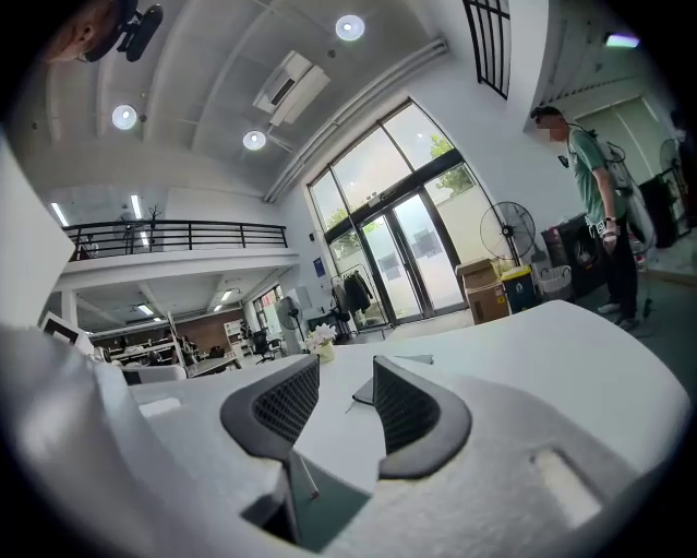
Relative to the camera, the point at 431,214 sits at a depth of 269.1 cm.
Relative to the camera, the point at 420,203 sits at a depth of 278.8 cm.
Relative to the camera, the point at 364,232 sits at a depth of 356.3 cm.
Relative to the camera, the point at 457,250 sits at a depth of 252.8 cm.
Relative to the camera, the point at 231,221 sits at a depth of 351.6 cm.
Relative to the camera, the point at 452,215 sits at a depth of 248.9 cm.
